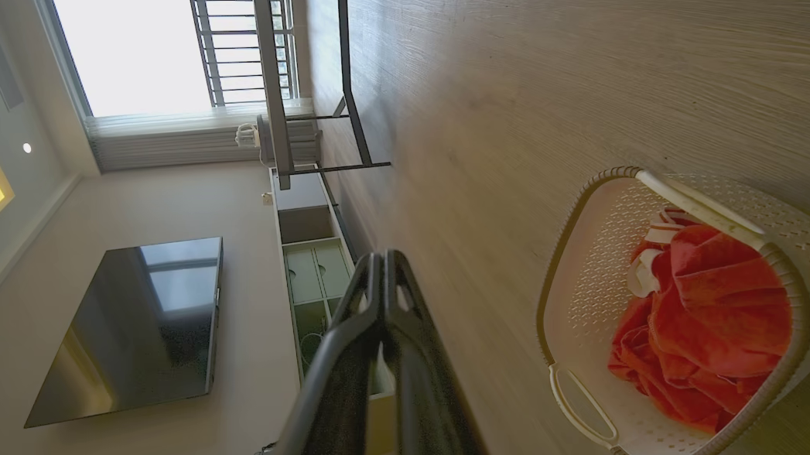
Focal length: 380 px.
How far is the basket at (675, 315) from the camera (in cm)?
40.0
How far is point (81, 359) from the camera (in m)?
1.733
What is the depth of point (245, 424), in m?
1.571
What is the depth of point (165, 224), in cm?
277.0
